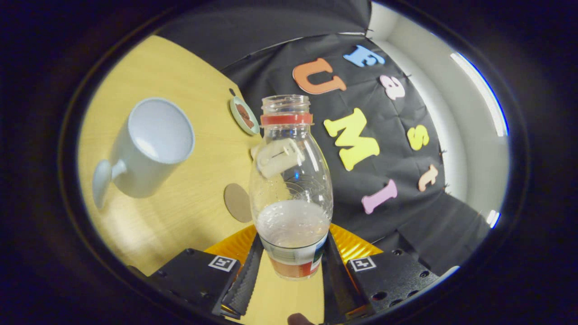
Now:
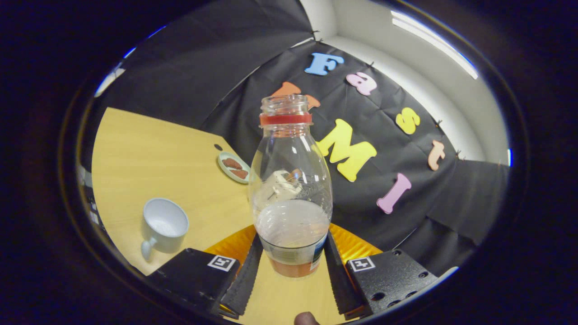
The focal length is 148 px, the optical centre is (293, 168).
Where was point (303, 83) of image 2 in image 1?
[337, 65]
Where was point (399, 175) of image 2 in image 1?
[390, 181]
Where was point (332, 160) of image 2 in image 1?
[338, 143]
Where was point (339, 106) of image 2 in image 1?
[363, 98]
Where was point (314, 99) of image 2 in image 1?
[342, 83]
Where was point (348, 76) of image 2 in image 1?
[382, 77]
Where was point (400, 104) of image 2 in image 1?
[418, 120]
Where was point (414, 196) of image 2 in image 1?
[395, 206]
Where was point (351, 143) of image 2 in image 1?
[360, 135]
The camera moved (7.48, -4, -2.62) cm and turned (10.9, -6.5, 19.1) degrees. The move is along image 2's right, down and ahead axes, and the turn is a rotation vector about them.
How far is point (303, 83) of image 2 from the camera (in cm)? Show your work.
Same point in image 1: (337, 65)
Lens distortion: too large to triangulate
Estimated depth ≈ 91.7 cm
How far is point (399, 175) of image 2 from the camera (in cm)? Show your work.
Same point in image 1: (390, 181)
Lens distortion: too large to triangulate
Estimated depth ≈ 75.5 cm
